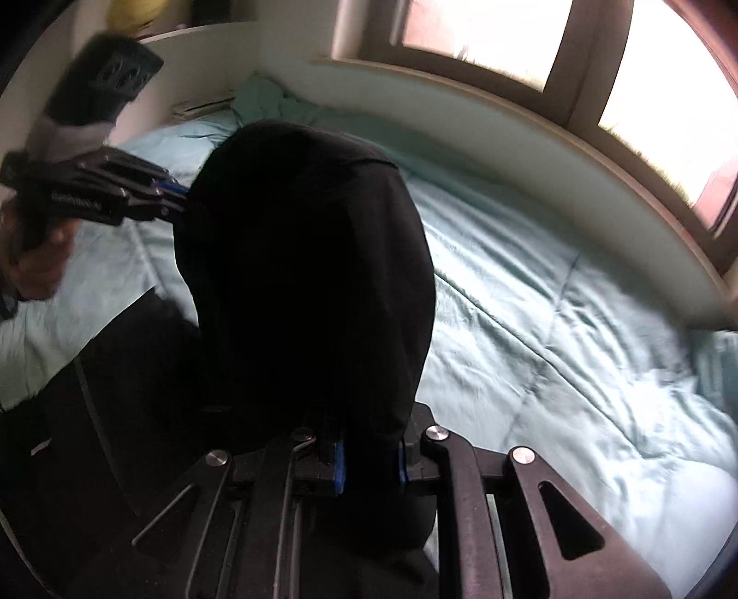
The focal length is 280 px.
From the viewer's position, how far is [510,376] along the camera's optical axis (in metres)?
0.33

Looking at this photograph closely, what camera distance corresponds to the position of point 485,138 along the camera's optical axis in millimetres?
485

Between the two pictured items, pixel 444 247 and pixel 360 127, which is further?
pixel 360 127

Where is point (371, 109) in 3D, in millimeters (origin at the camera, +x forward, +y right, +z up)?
(598, 10, 501)

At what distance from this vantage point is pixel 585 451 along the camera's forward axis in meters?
0.26

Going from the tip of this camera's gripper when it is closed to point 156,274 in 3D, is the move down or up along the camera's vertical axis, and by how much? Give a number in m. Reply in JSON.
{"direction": "up", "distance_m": 0.083}

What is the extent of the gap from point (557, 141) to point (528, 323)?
368mm

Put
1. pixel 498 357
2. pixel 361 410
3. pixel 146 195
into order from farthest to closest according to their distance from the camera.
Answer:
1. pixel 498 357
2. pixel 146 195
3. pixel 361 410

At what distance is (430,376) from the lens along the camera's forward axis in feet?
1.03

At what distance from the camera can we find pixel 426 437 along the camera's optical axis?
3.09 inches

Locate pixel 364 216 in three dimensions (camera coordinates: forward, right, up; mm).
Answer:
(84, -1, 27)

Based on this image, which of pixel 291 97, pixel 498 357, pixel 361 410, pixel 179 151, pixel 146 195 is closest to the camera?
pixel 361 410

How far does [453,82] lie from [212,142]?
0.64m

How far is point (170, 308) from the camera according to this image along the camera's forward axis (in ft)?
0.99

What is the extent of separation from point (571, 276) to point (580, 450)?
30.4 centimetres

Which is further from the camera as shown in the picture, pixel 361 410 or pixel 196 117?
pixel 196 117

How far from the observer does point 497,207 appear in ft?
1.57

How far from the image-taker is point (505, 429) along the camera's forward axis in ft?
0.93

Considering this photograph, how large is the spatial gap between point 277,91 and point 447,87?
548 mm

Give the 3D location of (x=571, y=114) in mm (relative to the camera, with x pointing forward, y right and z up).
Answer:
(410, 472, 441)

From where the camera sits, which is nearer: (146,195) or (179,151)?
(146,195)

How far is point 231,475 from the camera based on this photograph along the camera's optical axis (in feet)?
0.19

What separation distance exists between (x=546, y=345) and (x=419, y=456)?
0.38 m

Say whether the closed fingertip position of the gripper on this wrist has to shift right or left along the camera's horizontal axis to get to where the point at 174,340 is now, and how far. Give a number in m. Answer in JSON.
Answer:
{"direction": "left", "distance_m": 0.224}

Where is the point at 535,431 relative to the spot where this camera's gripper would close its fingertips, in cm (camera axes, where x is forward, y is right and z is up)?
(15.5, 21.0, -12.1)

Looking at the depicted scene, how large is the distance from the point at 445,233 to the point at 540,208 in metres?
0.23

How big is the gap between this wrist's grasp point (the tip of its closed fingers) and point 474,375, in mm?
239
